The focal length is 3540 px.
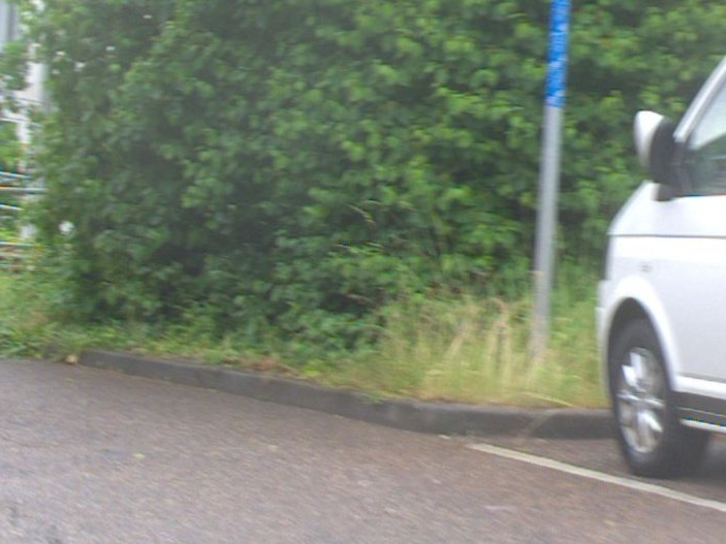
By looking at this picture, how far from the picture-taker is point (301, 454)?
16530 millimetres

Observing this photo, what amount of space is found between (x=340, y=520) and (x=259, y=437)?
3.08m

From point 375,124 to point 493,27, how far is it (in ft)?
3.45

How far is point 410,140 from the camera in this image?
59.9 ft

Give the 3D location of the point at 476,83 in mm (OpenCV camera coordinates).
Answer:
(574, -950, 17879)

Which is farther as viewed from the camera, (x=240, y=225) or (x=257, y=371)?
(x=240, y=225)

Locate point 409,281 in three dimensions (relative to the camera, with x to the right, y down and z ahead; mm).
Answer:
(239, 47, 18223)

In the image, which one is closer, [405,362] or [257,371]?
[405,362]

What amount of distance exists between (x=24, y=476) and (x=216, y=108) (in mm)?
5353

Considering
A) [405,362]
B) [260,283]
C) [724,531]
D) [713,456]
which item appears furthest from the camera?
[260,283]

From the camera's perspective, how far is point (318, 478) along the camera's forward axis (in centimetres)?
1555

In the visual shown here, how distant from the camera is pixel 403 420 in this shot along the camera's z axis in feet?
57.2

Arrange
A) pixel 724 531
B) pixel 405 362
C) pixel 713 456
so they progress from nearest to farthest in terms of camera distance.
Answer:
1. pixel 724 531
2. pixel 713 456
3. pixel 405 362

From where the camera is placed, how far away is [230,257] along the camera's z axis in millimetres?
21804

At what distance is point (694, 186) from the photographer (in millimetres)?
14362

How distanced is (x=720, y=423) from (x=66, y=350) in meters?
8.48

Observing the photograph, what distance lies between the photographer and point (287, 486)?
15146 mm

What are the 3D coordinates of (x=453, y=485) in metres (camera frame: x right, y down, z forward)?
(0.39, 0.90, 15.05)

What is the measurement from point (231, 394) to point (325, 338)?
1.71m

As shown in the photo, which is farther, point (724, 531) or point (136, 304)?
point (136, 304)

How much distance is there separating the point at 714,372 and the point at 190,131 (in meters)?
7.18

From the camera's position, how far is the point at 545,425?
1640 cm

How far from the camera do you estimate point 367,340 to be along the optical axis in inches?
740
